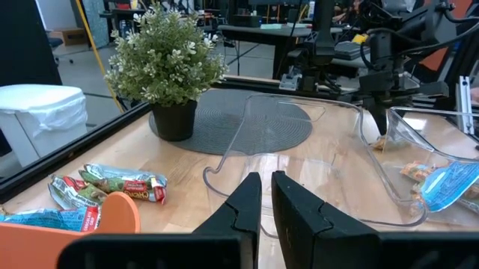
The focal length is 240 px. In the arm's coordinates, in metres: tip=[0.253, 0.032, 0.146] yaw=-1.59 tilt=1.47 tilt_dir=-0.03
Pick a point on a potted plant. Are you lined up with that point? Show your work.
Potted plant: at (167, 68)
Where the gripper would land, going straight down: below the image
Offset right in the image ≈ -0.121 m
Offset up in the image ≈ 0.282 m
Image right, in the arm's axes = (cos(yaw), sin(yaw)) = (cos(-1.59), sin(-1.59)) = (-0.019, -1.000)
Image up, in the arm's axes = (-sin(yaw), cos(yaw)) = (1.000, -0.019)
Move = offset right × image right + offset up × image up = -0.121 × (-0.019, -1.000) + 0.282 × (1.000, -0.019) = (0.284, 0.116) m
New position = tip + move = (0.253, 0.032) + (0.284, 0.116) = (0.537, 0.148) m
Distance to move = √(0.284² + 0.116²) = 0.307 m
Lined up (within 0.02 m)? 0.307 ≥ 0.02, so no
